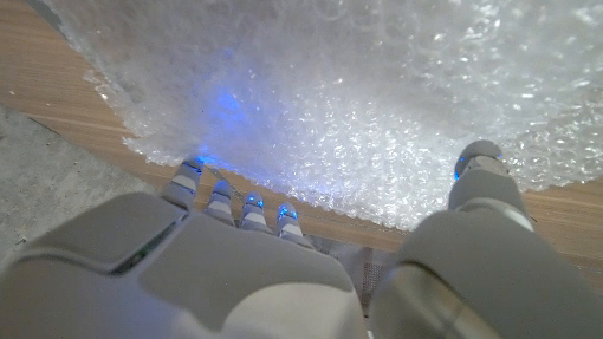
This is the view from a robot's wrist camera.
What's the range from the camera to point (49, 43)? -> 6.7 in
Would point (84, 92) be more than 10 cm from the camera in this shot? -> yes
